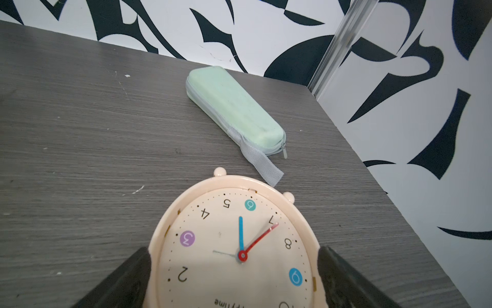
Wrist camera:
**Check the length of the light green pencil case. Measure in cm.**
16.4

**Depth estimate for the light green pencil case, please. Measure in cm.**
20.8

